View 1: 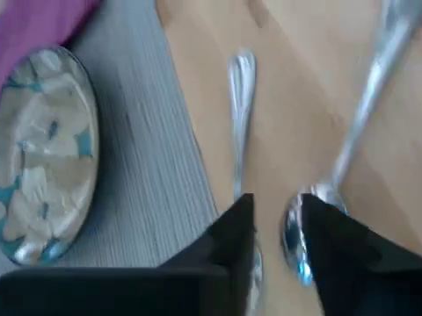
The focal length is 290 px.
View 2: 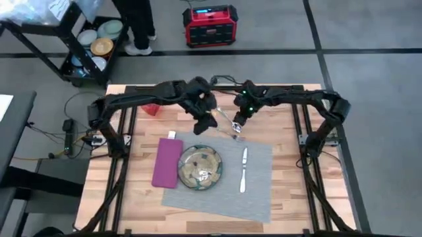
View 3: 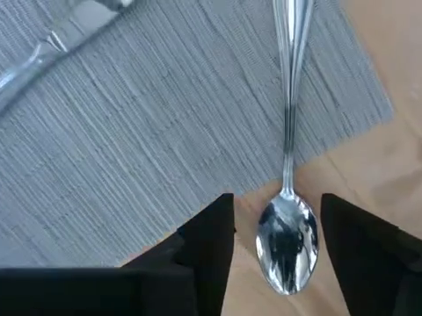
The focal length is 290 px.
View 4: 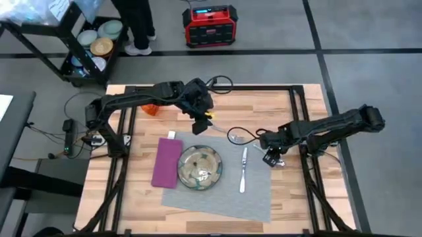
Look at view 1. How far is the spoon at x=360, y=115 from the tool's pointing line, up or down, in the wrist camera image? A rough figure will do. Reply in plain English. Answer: You need 0.02 m up.
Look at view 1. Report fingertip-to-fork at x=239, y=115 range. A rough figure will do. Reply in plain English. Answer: I estimate 0.10 m.
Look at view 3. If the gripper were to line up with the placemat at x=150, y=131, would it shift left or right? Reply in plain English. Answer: Easy: left.
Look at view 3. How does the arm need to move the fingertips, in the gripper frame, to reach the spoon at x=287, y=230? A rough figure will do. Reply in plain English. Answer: 0.01 m to the right, 0.04 m down and 0.04 m forward in the hand's frame.
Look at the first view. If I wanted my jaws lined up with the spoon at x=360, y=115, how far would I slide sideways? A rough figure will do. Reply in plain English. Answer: Something like 0.05 m to the right.
